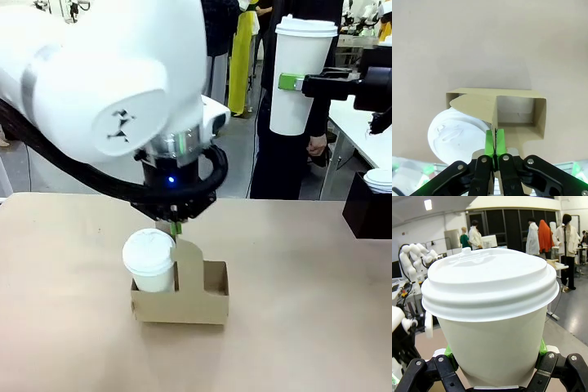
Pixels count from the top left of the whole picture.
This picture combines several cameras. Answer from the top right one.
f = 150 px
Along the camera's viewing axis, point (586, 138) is 37.3 centimetres out.
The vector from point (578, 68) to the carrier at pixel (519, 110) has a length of 19.9 centimetres.
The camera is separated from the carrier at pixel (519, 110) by 36.1 centimetres.
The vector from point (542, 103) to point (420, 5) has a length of 41.2 centimetres.
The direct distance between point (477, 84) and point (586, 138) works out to 36.3 centimetres.
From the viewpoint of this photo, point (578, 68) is 34.5 centimetres away.
